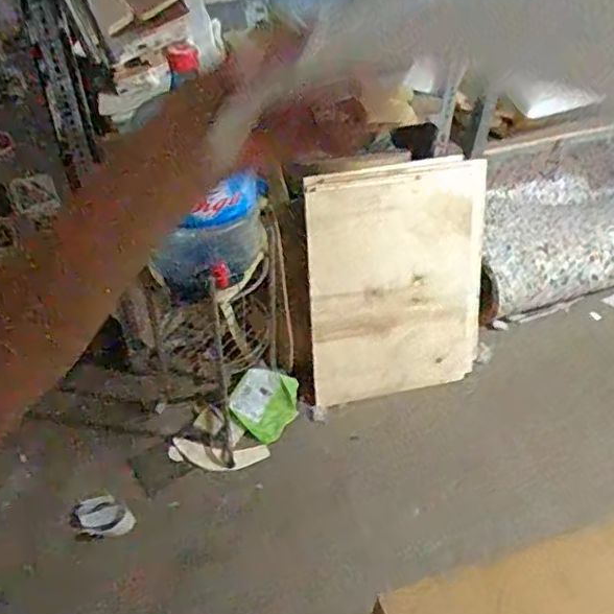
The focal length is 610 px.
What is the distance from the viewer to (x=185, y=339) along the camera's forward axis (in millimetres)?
1797

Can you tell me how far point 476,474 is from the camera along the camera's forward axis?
5.680 ft

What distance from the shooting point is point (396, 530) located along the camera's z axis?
1690mm

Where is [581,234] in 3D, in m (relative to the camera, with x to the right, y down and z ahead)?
(1.017, -0.269, 2.254)

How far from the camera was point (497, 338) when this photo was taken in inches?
85.97

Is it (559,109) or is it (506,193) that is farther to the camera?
(506,193)

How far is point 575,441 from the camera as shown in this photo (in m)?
1.75

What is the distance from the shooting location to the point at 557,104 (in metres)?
1.80

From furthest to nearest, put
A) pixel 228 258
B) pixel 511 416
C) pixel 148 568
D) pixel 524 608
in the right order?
pixel 511 416 → pixel 148 568 → pixel 228 258 → pixel 524 608

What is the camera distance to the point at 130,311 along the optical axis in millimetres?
1770

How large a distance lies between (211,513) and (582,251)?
1548 mm

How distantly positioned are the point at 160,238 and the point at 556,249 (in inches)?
60.11

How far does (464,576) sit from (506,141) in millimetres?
1445

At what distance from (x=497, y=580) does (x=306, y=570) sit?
0.96 metres

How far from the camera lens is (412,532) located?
1.68m

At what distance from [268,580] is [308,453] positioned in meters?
0.36

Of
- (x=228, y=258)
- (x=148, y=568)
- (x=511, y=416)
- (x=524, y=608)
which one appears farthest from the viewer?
(x=511, y=416)

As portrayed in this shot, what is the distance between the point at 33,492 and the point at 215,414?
1.727 feet

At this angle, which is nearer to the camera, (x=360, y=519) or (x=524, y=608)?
(x=524, y=608)

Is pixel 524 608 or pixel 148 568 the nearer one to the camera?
pixel 524 608

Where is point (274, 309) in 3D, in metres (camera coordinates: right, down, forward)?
(-0.092, 0.007, 1.697)

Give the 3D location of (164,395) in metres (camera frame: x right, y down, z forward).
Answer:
(-0.439, 0.272, 1.873)

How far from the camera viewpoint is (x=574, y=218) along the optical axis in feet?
7.90
